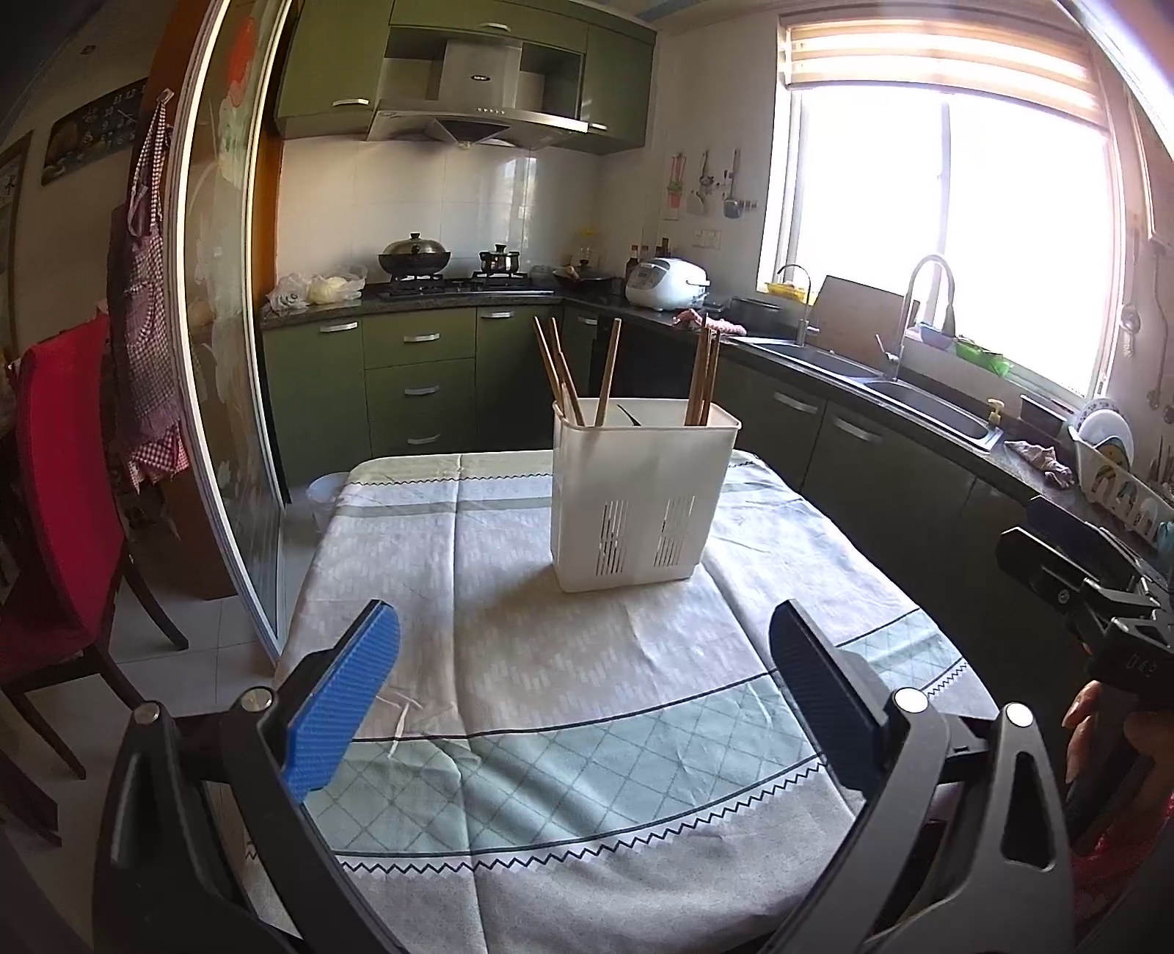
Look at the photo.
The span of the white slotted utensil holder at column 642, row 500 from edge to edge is 137 millimeters.
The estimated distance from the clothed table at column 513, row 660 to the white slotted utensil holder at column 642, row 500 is 158 millimeters.
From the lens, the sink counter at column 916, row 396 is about 1031 millimeters away.
